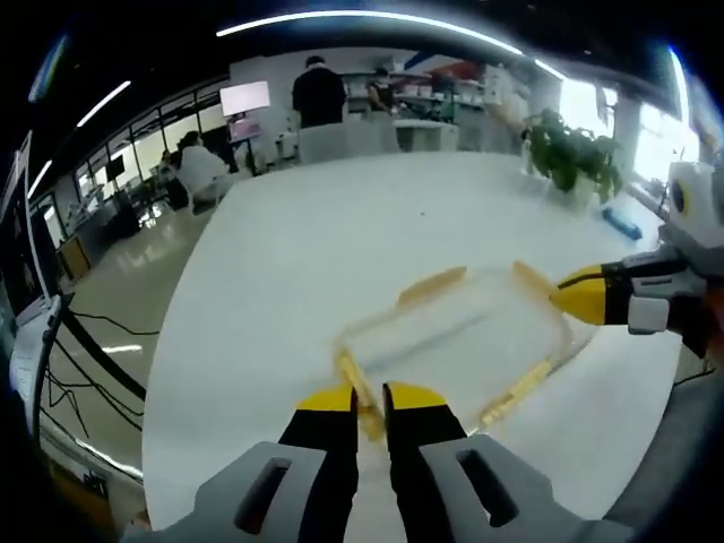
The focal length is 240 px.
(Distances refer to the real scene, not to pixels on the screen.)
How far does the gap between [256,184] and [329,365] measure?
2.598ft

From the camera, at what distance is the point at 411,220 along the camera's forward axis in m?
0.459

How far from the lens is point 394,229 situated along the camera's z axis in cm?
43.6

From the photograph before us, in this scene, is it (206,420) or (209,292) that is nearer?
(206,420)

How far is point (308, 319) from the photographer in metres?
0.282

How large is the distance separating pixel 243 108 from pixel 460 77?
3.943m

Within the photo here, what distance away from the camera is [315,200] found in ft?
1.873

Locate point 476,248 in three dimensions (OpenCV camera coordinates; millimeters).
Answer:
(181, -43, 375)

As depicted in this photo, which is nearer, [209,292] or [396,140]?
[209,292]

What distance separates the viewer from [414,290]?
0.306 meters

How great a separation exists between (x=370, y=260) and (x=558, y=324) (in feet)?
0.948

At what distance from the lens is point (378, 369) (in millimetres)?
226

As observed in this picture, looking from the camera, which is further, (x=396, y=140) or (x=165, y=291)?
(x=165, y=291)

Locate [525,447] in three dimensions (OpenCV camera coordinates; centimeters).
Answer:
(14.2, 15.8, 14.0)

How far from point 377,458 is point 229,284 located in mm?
327

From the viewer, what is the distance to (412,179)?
669mm

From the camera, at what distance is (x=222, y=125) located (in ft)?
10.115

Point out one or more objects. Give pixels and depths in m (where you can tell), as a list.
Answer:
- yellow latch [356,382]
- clear container [459,339]
- white worktop [339,238]: 0.422 m
